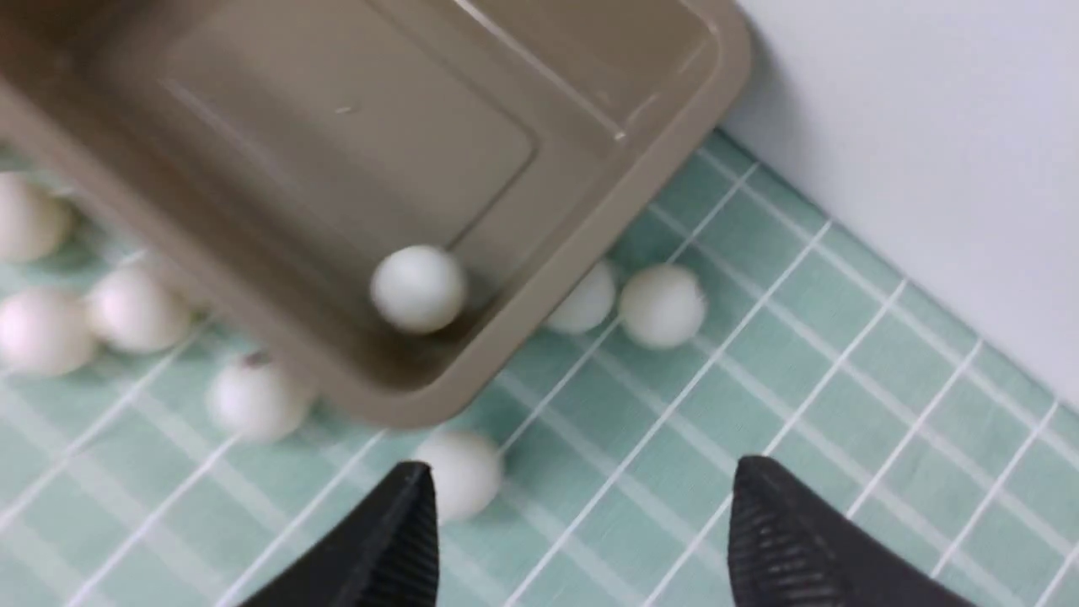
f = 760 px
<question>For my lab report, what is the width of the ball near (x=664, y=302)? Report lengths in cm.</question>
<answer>4.0 centimetres</answer>
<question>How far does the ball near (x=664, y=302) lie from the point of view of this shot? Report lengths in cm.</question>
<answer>35.1 centimetres</answer>
